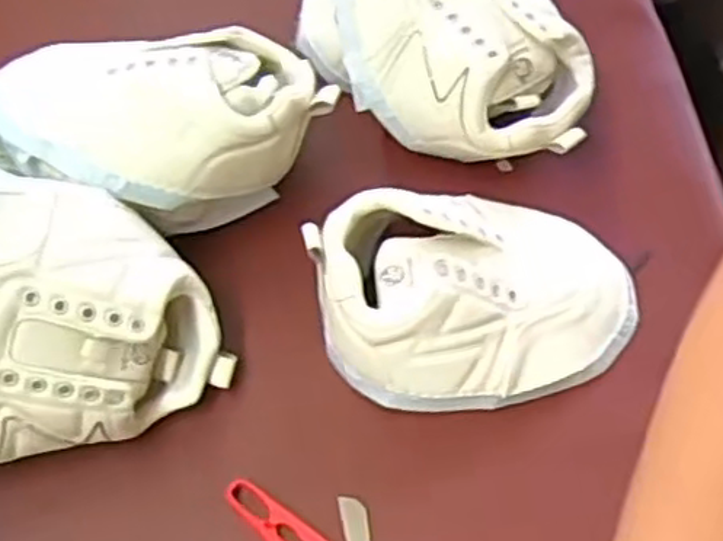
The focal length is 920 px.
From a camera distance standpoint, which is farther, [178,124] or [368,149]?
[368,149]

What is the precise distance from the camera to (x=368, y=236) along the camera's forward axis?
2.025 ft

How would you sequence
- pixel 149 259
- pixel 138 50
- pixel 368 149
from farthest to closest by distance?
1. pixel 368 149
2. pixel 138 50
3. pixel 149 259

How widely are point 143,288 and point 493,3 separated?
0.321 meters

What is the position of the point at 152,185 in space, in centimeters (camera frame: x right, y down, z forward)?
(-13.1, -5.3, 58.1)

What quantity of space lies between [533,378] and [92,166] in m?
0.309

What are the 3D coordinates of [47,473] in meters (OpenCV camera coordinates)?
(-0.190, 0.123, 0.559)

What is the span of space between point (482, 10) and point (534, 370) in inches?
10.11

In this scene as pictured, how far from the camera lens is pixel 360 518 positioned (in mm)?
552

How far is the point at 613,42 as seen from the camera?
758 mm

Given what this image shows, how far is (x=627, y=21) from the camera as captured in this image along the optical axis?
2.566 ft

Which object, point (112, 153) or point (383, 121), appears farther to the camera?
point (383, 121)

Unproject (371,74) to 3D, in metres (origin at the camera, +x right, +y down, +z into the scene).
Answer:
(0.007, -0.139, 0.655)

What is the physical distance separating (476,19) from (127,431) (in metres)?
0.363

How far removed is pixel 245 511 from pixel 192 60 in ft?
0.935

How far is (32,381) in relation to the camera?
51.0 centimetres

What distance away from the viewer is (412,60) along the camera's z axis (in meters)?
0.647

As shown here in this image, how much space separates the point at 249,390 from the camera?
603 millimetres

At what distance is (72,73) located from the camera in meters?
0.625

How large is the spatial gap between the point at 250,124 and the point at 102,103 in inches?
3.96

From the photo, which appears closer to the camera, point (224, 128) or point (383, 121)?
point (224, 128)

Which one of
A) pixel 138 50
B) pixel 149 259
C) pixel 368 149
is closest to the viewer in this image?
pixel 149 259

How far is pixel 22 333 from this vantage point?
1.659 feet
